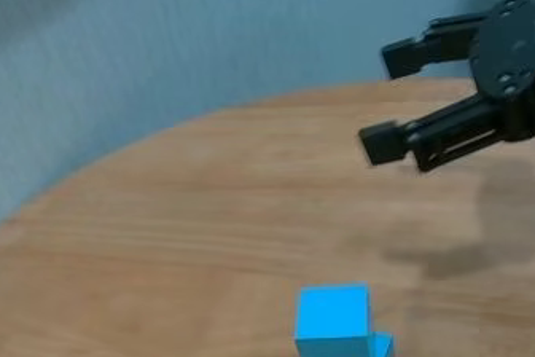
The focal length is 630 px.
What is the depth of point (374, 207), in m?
0.403
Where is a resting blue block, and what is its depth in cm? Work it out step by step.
Pixel: (331, 319)
Opposite edges: (294, 335), (369, 330)
Span in pixels = sqrt((369 - 294)^2 + (335 - 330)^2) = 75 px
Physical span: about 3.1 cm
Depth = focal length * physical span / span in pixels = 630 * 3.1 / 75 = 26.0 cm
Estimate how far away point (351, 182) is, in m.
0.430
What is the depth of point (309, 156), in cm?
46.7
